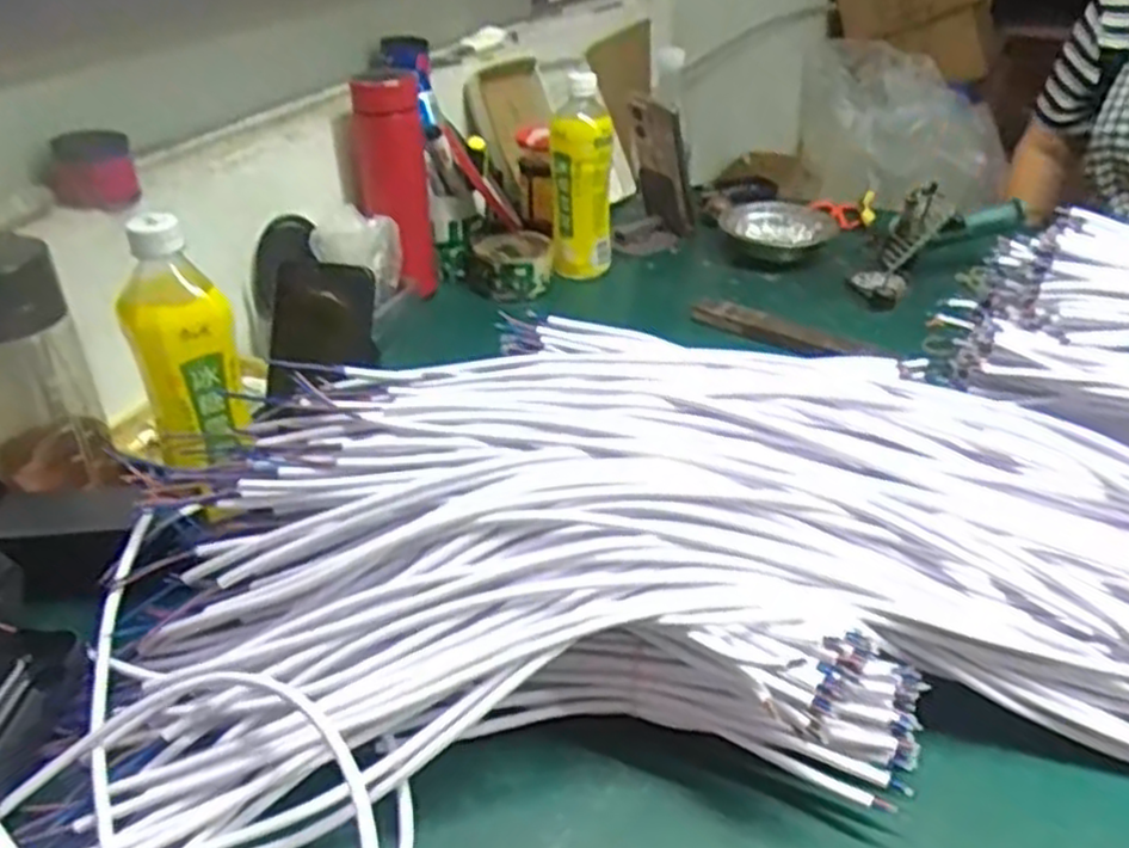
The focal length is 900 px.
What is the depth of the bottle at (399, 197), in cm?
84.8
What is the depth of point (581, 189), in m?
0.904
